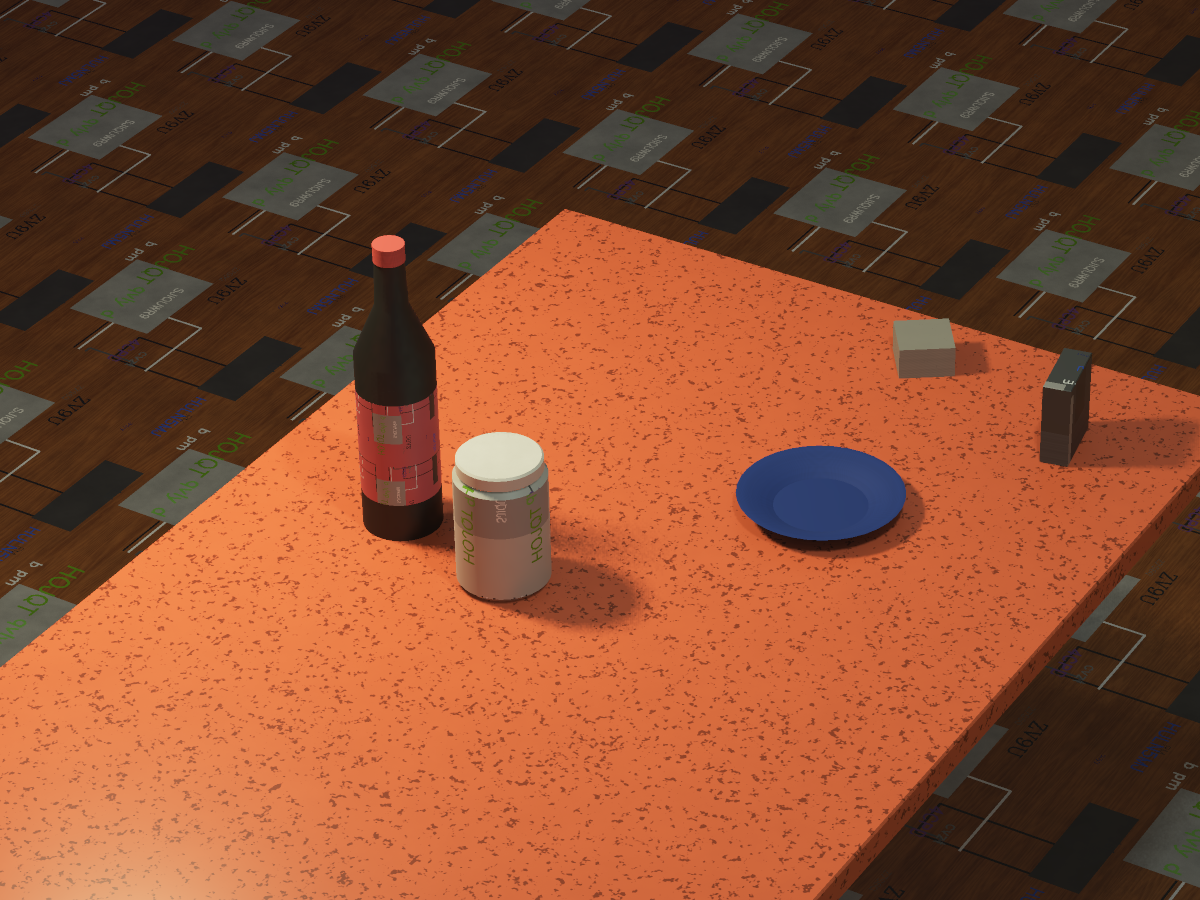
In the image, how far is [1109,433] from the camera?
402.5 centimetres

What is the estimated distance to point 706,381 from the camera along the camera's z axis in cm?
411.8

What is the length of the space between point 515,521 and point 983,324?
1988 mm

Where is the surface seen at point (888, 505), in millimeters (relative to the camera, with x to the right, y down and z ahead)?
(271, 52, 3904)

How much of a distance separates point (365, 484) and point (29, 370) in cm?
179.8

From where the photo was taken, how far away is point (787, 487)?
3.950 metres

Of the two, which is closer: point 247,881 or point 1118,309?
point 247,881

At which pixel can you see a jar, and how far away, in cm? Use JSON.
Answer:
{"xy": [501, 516], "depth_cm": 375.1}

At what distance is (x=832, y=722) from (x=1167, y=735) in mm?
1305

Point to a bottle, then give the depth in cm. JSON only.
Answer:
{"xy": [397, 408], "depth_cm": 381.3}

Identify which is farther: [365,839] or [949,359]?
[949,359]

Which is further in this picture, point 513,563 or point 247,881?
point 513,563

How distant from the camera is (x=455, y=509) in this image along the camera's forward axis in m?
3.781

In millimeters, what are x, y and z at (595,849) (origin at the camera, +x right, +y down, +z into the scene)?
(-4, 337, 3504)

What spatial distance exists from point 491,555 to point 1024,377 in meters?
0.641

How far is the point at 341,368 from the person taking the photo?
5576 mm

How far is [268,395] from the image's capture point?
18.120 feet

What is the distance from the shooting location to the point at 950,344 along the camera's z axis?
4.104m

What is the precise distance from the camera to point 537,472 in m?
3.752
